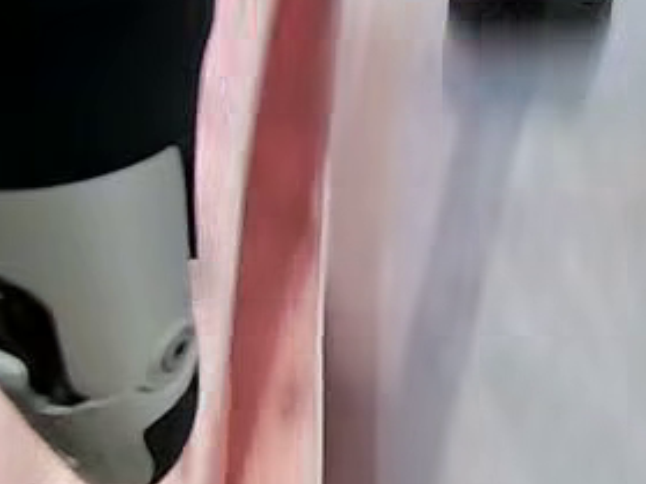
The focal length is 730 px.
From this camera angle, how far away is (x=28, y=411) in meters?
0.081

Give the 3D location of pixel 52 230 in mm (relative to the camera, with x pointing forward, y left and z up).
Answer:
(65, 22, 1)

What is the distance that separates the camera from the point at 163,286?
0.250 feet

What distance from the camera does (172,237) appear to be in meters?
0.074

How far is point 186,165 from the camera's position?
0.072m

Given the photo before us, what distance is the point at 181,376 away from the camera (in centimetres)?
8.6

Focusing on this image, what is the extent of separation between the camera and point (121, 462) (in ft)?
0.291

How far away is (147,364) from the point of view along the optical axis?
0.080m

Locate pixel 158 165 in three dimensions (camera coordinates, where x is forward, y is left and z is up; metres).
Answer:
(0.067, 0.014, 0.007)

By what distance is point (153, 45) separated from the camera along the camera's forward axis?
0.058 meters

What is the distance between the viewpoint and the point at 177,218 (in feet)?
0.243
